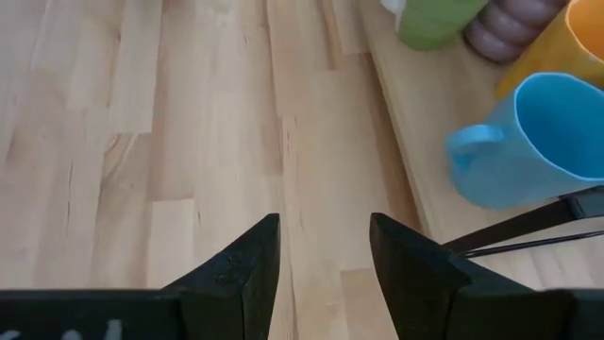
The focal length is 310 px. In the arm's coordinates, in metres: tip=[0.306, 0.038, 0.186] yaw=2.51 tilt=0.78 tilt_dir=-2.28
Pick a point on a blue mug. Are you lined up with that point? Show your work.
Blue mug: at (527, 157)
Going straight down, the gripper lands at: (293, 275)
Error right in the image ≈ 0.152 m
Error up in the image ≈ 0.067 m
Image right, in the arm's axes = (cos(yaw), sin(yaw)) = (cos(2.51), sin(2.51)) = (-0.807, 0.590)
Image up, in the arm's axes = (-sin(yaw), cos(yaw)) = (-0.590, -0.807)
Move = error right · image right + error up · image up = 0.152 · (-0.807, 0.590) + 0.067 · (-0.590, -0.807) = (-0.162, 0.036) m
New position = tip + move = (0.306, 0.038) + (-0.162, 0.036) = (0.144, 0.074) m
Length of the move = √((-0.162)² + 0.036²) = 0.166 m
Lined up (within 0.02 m)? 0.166 ≥ 0.02, so no
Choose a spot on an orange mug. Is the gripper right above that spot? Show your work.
Orange mug: at (564, 51)
Going straight down, the gripper lands at: (293, 275)
Error right in the image ≈ 0.216 m
Error up in the image ≈ 0.168 m
Image right, in the arm's axes = (cos(yaw), sin(yaw)) = (cos(2.51), sin(2.51)) = (-0.807, 0.590)
Image up, in the arm's axes = (-sin(yaw), cos(yaw)) = (-0.590, -0.807)
Move = error right · image right + error up · image up = 0.216 · (-0.807, 0.590) + 0.168 · (-0.590, -0.807) = (-0.273, -0.008) m
New position = tip + move = (0.306, 0.038) + (-0.273, -0.008) = (0.033, 0.030) m
Length of the move = √((-0.273)² + (-0.008)²) = 0.273 m
Lined up (within 0.02 m)? 0.273 ≥ 0.02, so no
